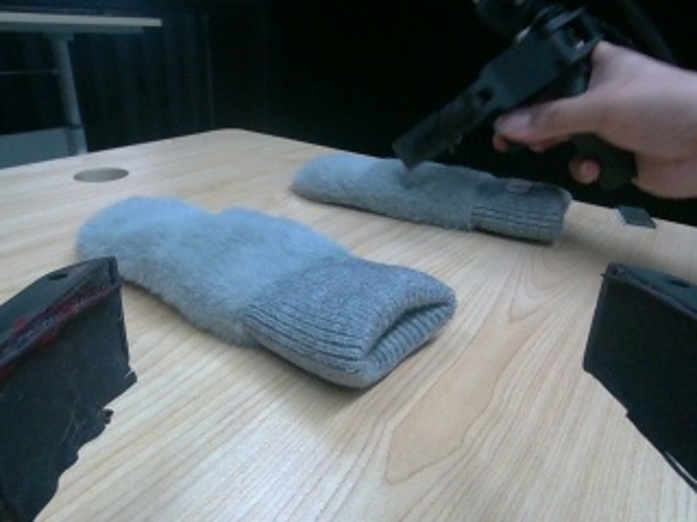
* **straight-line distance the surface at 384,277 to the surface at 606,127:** 18.0 cm
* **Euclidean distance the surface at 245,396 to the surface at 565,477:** 11.9 cm
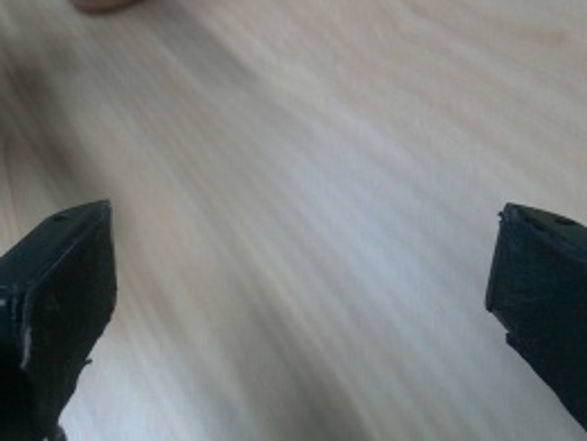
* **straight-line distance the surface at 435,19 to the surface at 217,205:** 13.8 cm
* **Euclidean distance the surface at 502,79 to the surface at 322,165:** 8.4 cm
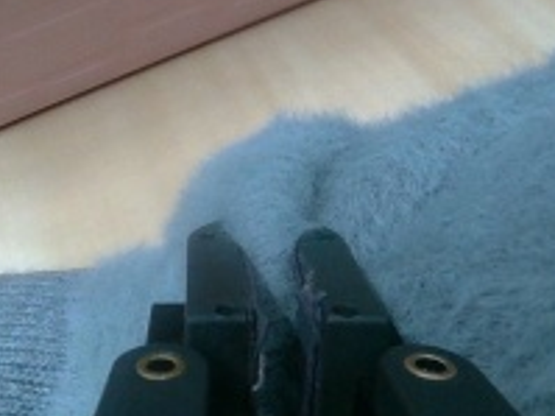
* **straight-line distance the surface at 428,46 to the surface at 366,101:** 4.1 cm
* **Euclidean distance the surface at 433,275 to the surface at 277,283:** 3.9 cm
